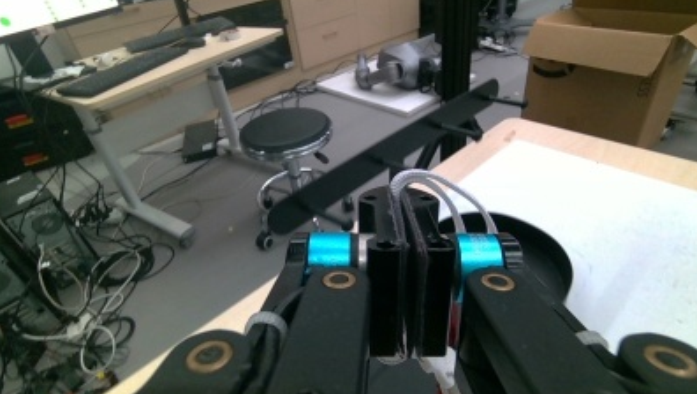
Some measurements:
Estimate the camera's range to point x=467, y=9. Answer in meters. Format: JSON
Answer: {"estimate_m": 1.21}
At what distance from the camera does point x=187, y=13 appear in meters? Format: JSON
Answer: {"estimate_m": 1.68}
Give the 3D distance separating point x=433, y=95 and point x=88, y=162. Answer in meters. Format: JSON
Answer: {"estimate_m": 2.08}
